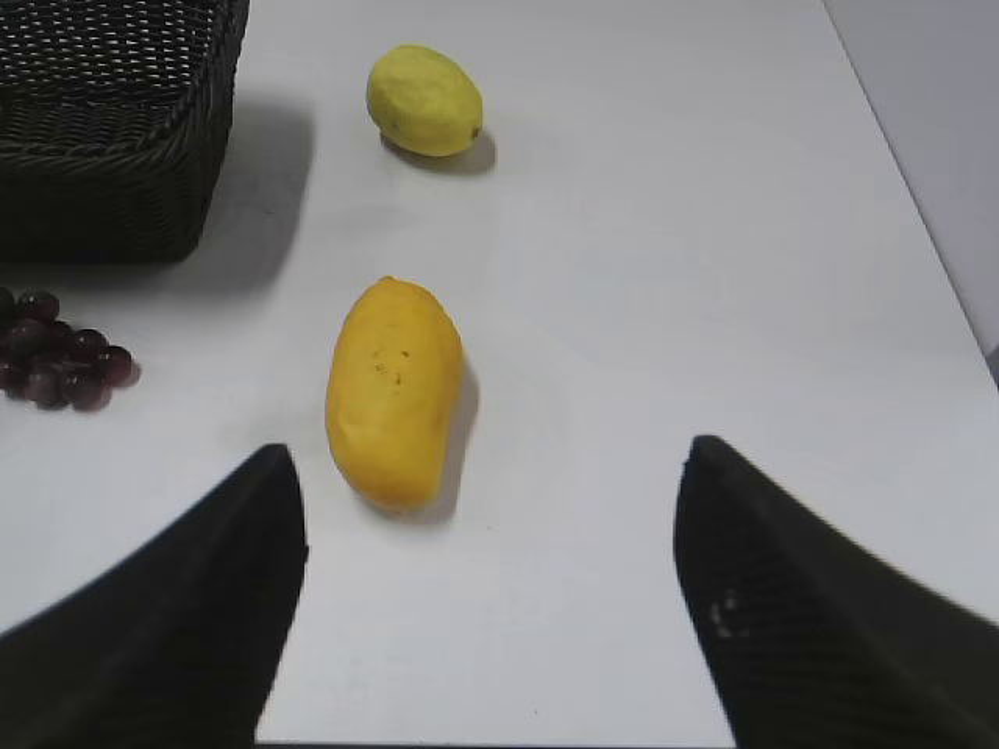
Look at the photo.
Check whether the lemon at [423, 100] sits less than 28cm away from the jaw tips. True or false?
False
